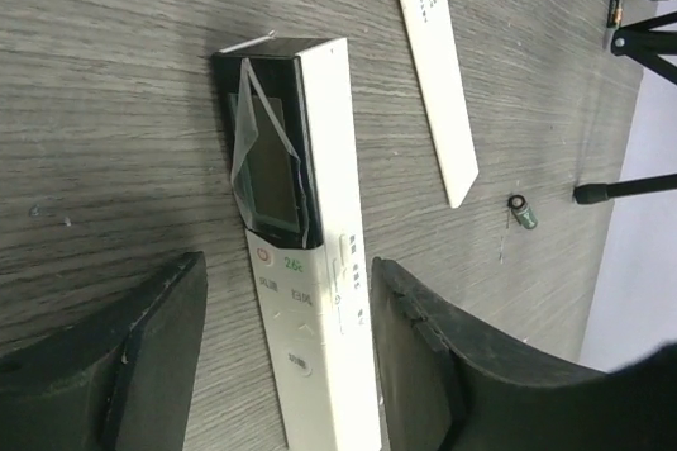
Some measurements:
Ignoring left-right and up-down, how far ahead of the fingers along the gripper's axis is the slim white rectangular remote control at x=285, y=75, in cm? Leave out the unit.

2

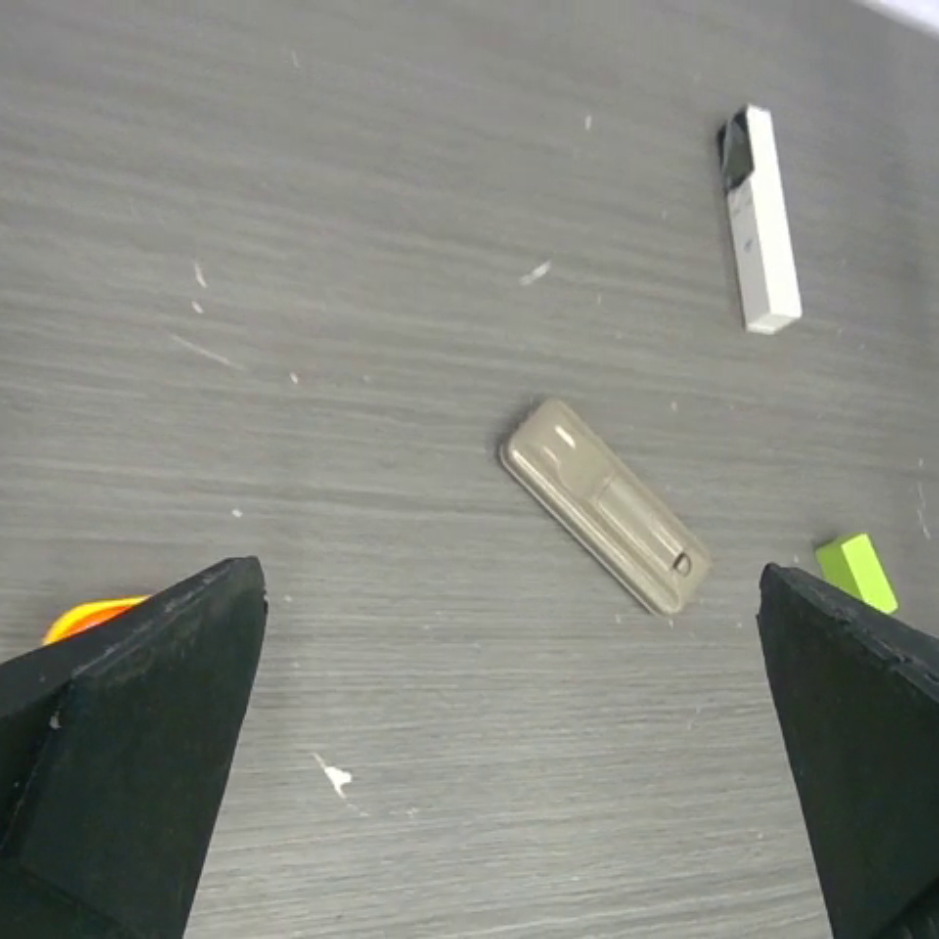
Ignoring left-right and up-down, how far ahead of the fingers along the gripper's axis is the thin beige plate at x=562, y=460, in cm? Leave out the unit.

21

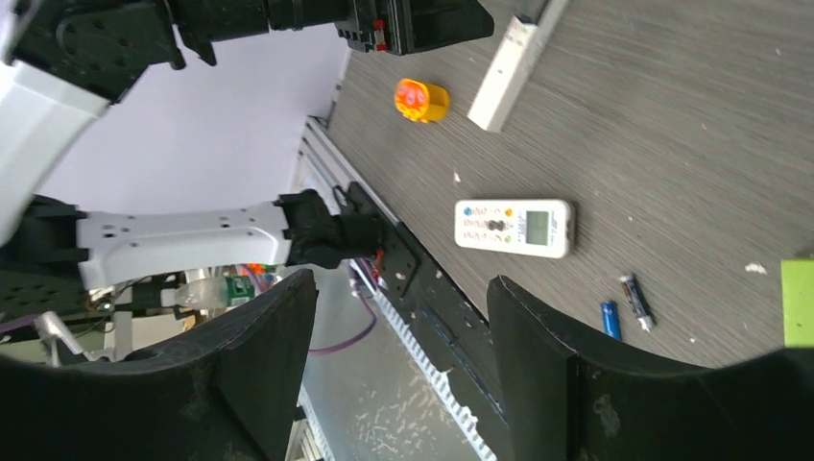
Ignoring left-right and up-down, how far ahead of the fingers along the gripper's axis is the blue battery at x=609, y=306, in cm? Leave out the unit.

8

